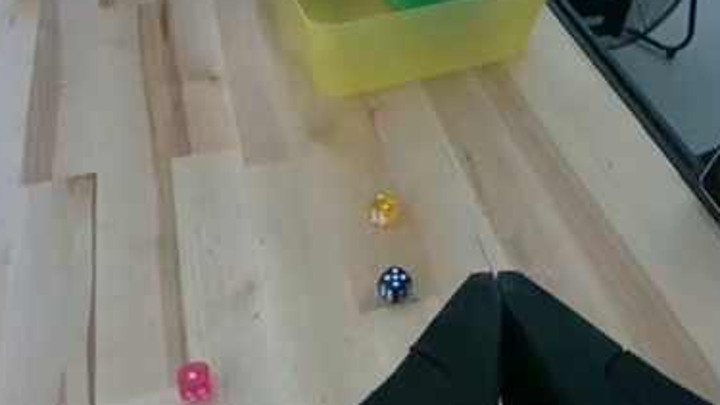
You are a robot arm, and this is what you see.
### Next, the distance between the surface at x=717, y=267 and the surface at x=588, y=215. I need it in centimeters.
8.1

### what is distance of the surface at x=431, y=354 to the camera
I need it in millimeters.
73

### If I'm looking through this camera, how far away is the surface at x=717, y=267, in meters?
0.347

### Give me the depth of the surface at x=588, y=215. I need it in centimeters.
37.4

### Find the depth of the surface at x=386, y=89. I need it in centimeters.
45.5

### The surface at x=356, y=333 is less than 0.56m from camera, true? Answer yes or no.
yes

